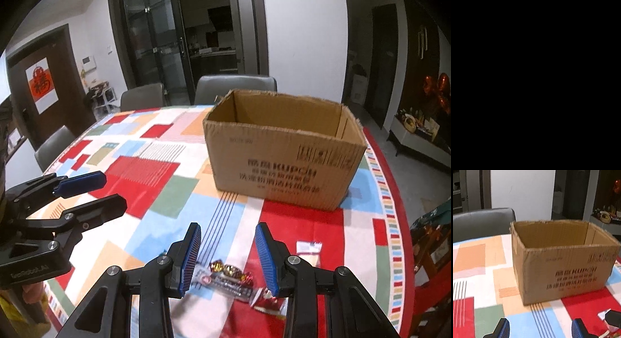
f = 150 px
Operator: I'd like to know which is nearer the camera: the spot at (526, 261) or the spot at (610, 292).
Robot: The spot at (526, 261).
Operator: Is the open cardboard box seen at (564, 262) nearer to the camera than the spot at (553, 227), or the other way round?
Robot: The open cardboard box seen at (564, 262).
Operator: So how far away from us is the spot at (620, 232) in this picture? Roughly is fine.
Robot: 2359 millimetres.
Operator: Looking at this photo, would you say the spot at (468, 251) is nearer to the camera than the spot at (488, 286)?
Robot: No.
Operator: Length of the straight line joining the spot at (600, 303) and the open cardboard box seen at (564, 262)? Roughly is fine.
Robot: 167 millimetres.
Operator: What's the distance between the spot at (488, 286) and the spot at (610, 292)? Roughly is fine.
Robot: 346 millimetres.
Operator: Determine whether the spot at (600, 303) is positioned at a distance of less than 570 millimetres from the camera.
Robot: Yes.
